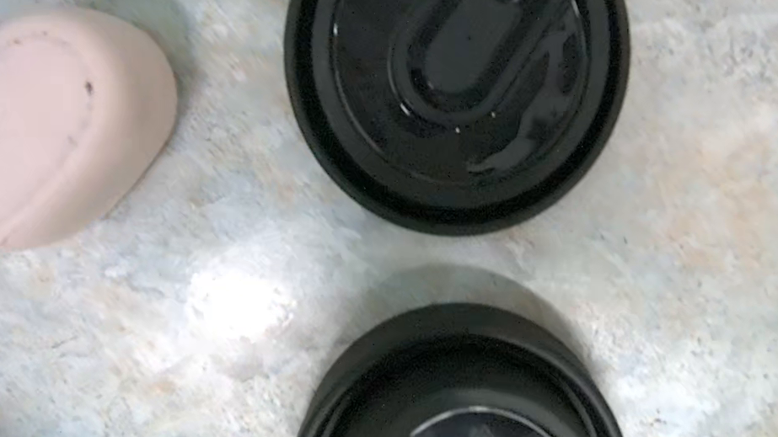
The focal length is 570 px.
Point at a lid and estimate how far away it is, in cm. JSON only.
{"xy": [458, 28], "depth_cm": 12.6}
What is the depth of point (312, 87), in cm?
12.9
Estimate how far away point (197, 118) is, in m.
0.152
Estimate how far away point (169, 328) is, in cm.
15.5
